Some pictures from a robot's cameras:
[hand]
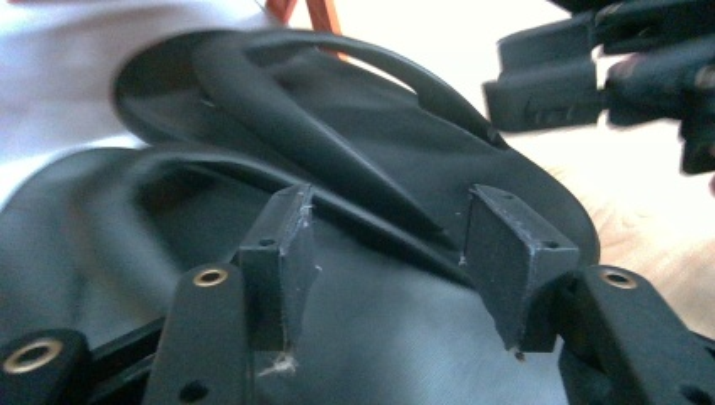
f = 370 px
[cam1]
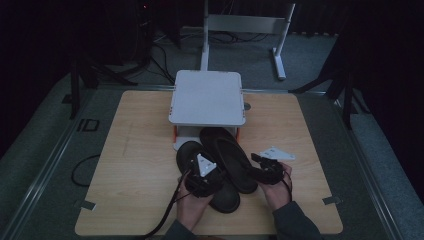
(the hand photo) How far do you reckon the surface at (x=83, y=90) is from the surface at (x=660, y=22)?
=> 0.323 m.
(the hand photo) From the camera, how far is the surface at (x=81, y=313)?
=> 0.148 m.
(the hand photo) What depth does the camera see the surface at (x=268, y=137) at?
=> 0.183 m.
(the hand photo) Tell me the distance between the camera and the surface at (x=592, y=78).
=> 0.126 m.
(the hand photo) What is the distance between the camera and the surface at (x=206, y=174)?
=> 0.192 m.
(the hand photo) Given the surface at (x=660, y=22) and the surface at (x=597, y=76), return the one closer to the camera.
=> The surface at (x=597, y=76).
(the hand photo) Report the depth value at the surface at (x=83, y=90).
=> 0.245 m.
